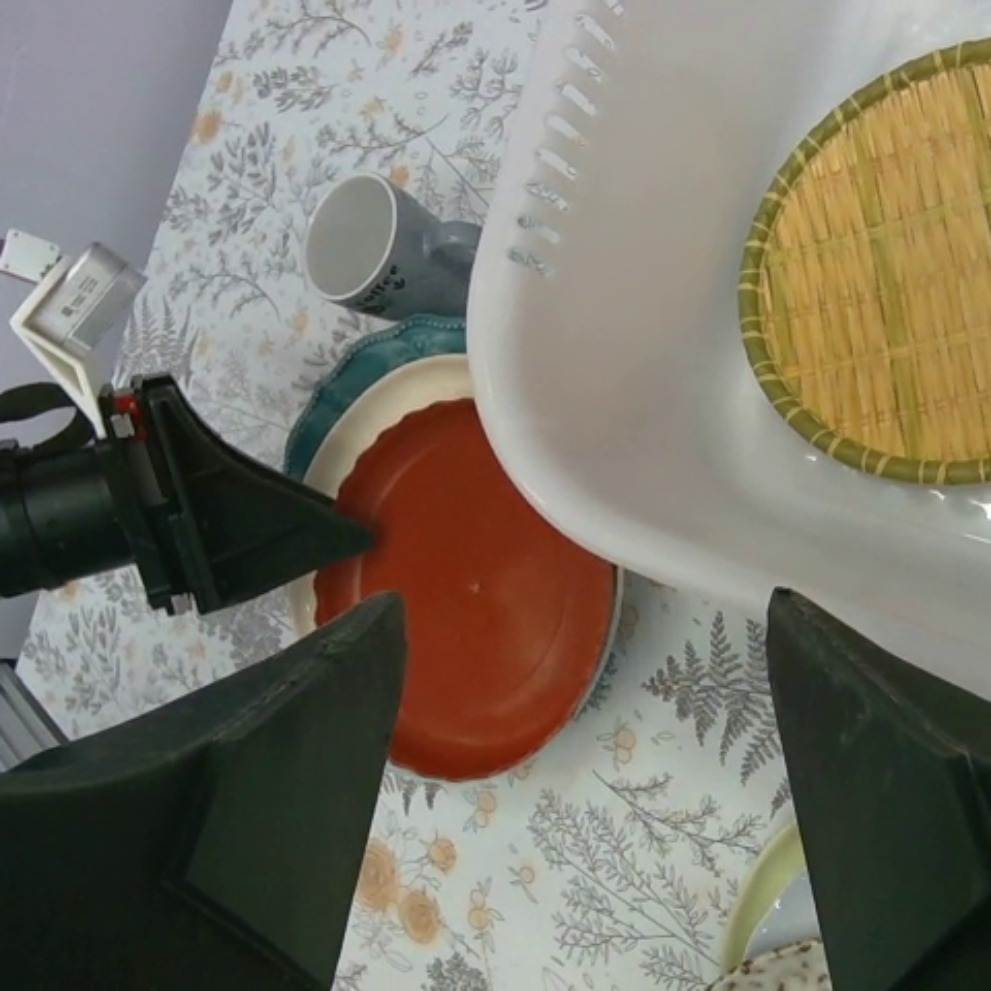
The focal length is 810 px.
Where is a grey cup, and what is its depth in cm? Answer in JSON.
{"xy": [382, 259], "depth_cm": 39.9}
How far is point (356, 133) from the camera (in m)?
0.56
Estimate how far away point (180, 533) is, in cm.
34.0
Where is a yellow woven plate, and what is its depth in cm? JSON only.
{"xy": [989, 252], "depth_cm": 31.9}
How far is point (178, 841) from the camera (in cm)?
6.7
